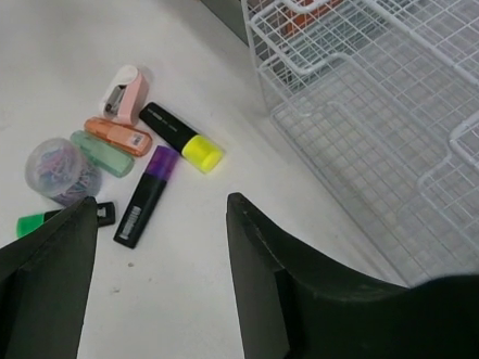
Query: If a finger tracing straight across the picture must touch the yellow-capped highlighter near [200, 151] before the green highlighter near [101, 153], does it start from the right or left?
Result: right
Query: Would a robot that believes the yellow-capped highlighter near [200, 151] is further left than the green highlighter near [101, 153] in this view be mistaken?
Result: yes
